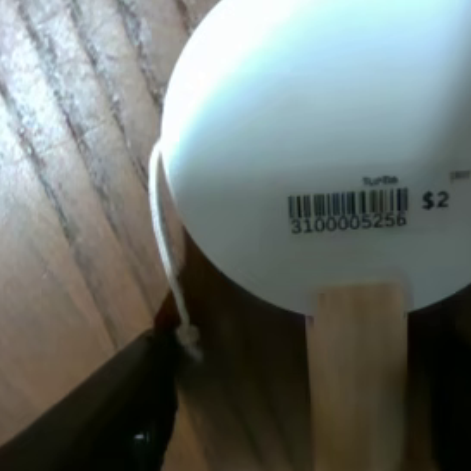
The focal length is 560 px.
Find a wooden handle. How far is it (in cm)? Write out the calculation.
Position in the image: (356, 335)
Edge pixels: (309, 377), (404, 377)
Size in pixels = 404 - 309 = 95 px
True size: about 1.3 cm
Distance = focal length * true size / size in pixels = 560 * 1.3 / 95 = 7.7 cm
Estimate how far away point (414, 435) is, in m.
0.101
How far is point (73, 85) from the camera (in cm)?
7.8
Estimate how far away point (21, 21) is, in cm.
7.4
